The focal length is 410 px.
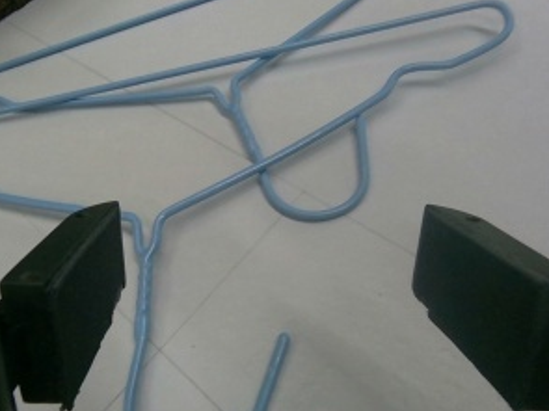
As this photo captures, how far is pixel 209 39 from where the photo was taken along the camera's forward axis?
256 millimetres

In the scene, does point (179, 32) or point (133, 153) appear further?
point (179, 32)

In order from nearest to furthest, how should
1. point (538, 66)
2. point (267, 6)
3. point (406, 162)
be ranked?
point (406, 162), point (538, 66), point (267, 6)

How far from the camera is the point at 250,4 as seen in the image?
0.274m

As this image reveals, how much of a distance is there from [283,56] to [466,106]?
0.335 feet

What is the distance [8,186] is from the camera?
7.87 inches

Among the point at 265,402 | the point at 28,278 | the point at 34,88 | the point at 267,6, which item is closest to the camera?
the point at 28,278

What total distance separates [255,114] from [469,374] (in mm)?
150

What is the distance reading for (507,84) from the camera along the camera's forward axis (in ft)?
0.713

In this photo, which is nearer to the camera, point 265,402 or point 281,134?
point 265,402

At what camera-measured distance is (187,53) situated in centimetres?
25.1

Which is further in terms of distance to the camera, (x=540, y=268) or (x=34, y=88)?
(x=34, y=88)

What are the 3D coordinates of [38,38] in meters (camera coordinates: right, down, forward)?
(-0.171, -0.121, 0.274)

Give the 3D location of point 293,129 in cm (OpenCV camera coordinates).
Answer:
(0.9, -3.9, 20.9)

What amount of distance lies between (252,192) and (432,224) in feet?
0.340

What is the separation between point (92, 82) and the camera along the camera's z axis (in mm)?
243

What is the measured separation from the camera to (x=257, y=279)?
6.49 inches

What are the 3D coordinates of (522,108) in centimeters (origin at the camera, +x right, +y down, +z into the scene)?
(11.8, -4.7, 20.8)

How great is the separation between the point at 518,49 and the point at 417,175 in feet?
0.346

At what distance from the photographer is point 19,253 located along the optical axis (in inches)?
6.97

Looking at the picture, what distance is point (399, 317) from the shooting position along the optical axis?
155 mm

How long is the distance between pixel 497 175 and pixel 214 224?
0.413ft
